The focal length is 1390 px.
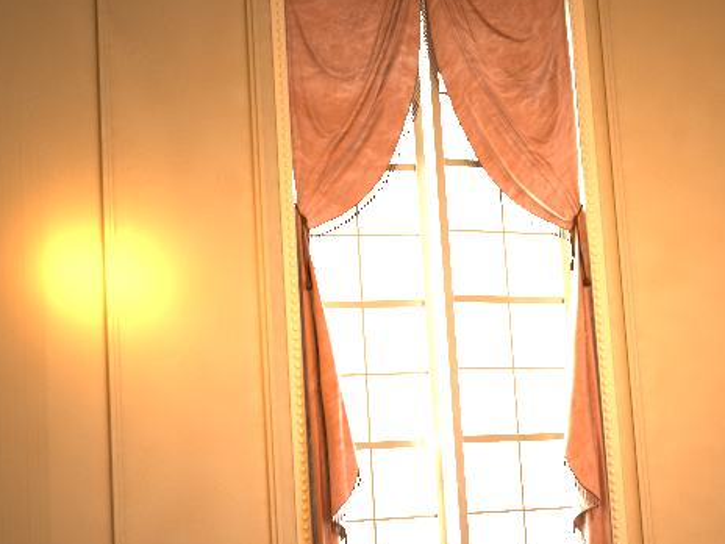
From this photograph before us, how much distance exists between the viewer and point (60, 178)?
17.6 ft

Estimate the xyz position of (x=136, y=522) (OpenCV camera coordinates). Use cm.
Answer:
(-85, 95, 527)

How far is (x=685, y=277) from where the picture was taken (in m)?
6.05

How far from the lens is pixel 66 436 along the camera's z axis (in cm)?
517

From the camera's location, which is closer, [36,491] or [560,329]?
[36,491]

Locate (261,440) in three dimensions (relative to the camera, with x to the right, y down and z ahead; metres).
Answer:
(-0.40, 0.68, 5.60)

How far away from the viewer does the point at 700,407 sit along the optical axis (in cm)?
593

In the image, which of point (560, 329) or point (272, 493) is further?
point (560, 329)

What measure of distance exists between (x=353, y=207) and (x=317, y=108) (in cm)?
44

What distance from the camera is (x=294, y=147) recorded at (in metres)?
5.94

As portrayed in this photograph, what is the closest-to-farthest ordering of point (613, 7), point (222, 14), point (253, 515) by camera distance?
1. point (253, 515)
2. point (222, 14)
3. point (613, 7)

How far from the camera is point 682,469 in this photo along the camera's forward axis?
589 cm

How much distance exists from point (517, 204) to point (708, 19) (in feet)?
4.00

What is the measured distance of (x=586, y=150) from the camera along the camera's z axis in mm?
6177

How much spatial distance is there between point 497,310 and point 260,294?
112cm

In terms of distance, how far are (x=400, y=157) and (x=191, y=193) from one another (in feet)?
3.54

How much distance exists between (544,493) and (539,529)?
161 mm

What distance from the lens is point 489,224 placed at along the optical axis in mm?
6243

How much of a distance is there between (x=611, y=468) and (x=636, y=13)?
2.07m

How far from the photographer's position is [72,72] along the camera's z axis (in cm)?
549

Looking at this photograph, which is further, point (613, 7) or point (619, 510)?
point (613, 7)

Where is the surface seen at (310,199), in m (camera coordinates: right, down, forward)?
(-0.22, -0.30, 5.91)

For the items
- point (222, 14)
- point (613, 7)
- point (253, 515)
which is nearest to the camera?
point (253, 515)
